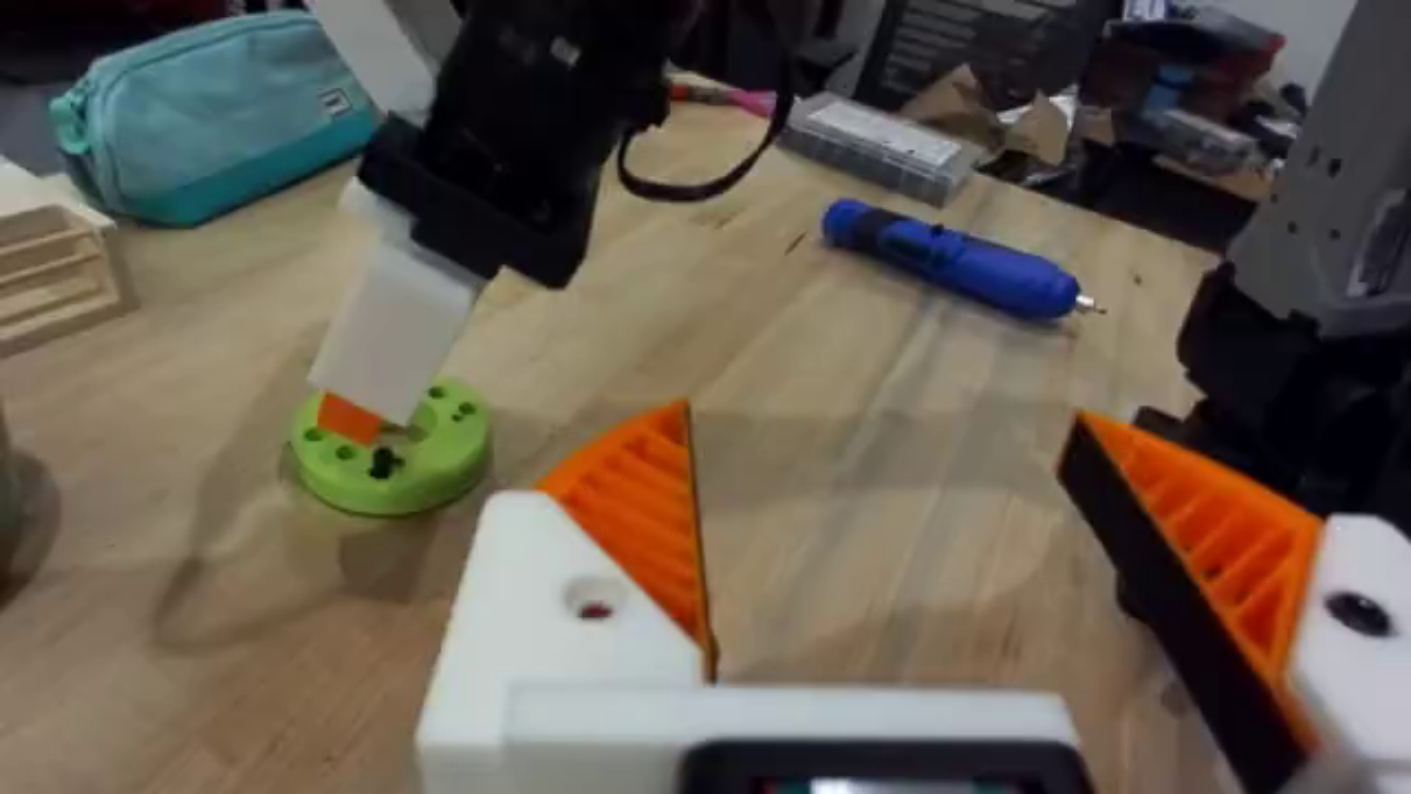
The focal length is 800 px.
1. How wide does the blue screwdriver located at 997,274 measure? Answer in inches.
1.7in
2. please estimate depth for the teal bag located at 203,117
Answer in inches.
20.1in
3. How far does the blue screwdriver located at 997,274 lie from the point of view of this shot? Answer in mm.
608mm
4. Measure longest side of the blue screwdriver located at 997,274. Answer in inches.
9.4in
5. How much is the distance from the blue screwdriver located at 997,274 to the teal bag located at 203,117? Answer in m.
0.556m
